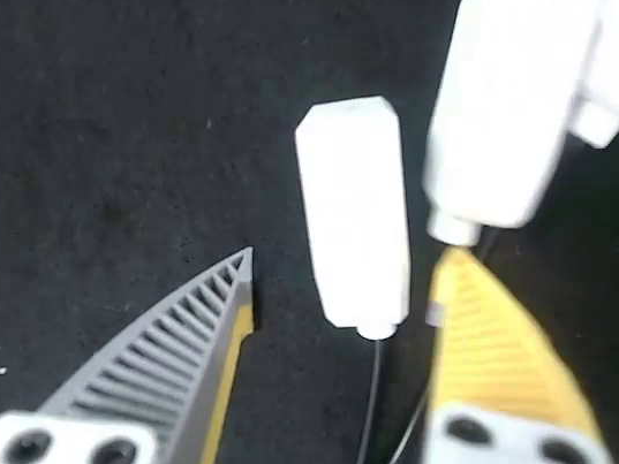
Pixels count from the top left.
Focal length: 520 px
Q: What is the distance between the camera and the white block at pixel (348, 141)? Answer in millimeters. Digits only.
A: 107
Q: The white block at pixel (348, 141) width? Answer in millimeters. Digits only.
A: 21
